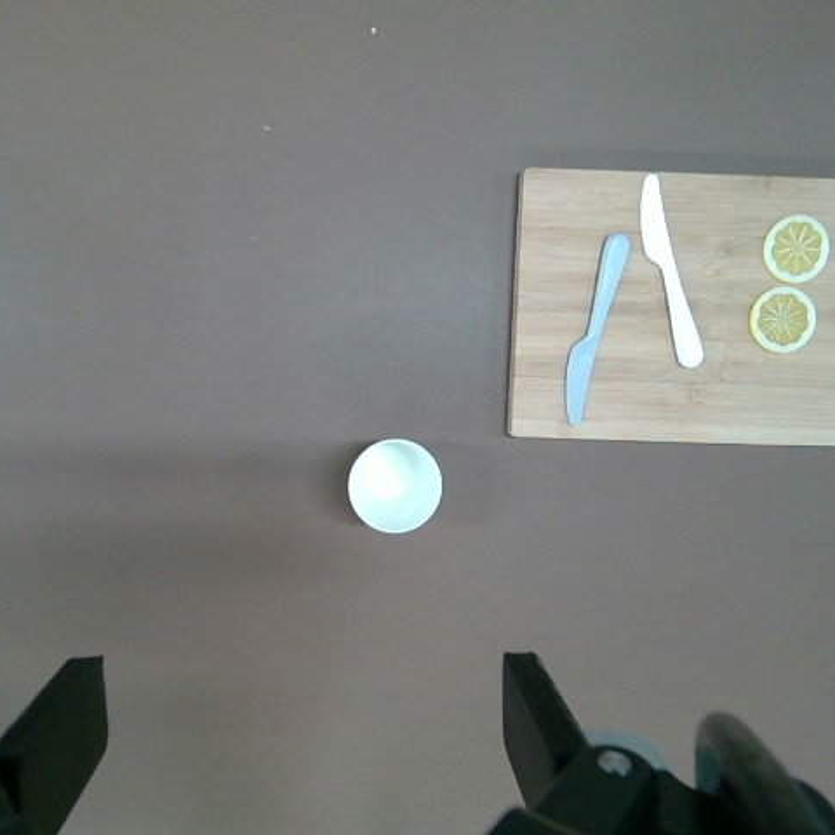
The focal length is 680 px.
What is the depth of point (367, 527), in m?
0.63
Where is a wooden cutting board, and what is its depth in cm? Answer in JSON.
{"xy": [752, 395], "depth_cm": 61.3}
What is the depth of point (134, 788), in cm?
65.3
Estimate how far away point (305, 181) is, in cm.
60.4
